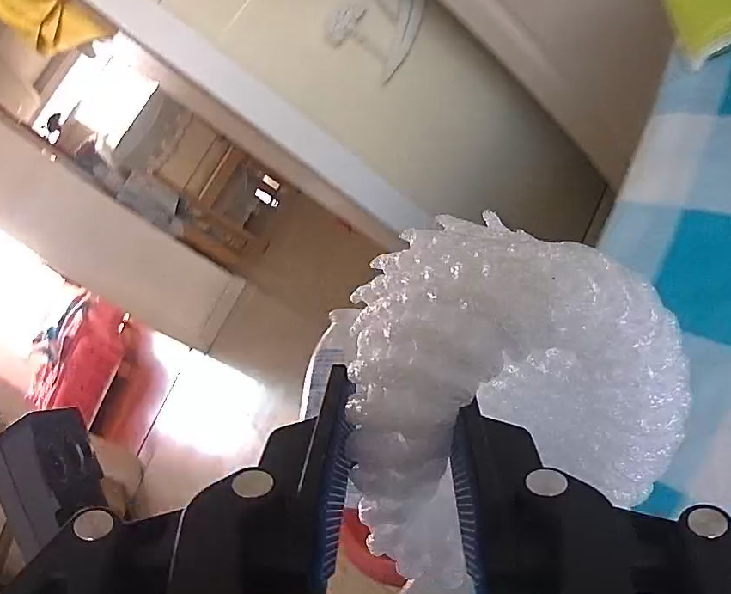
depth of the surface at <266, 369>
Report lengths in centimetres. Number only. 200.6
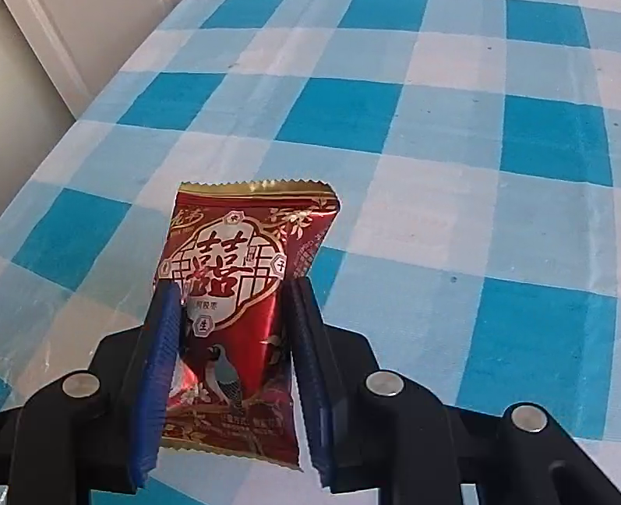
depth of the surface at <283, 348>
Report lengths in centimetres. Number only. 11.3
